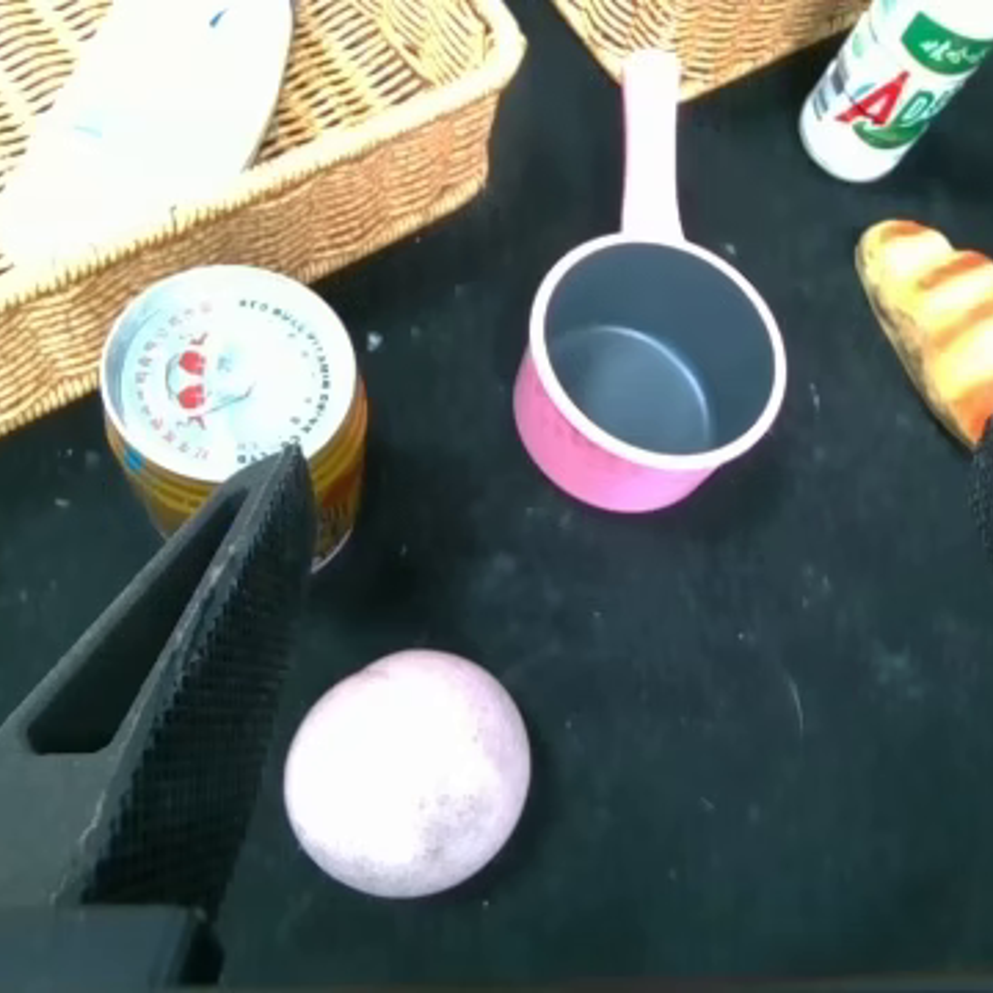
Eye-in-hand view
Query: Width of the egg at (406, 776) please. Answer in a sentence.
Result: Width-wise, the egg at (406, 776) comes in at 2.6 inches.
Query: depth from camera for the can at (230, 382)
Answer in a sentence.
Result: The depth of the can at (230, 382) is 8.7 inches.
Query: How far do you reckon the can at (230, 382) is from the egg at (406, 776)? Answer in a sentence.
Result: The egg at (406, 776) lies at a distance from the can at (230, 382) of about 4.4 inches.
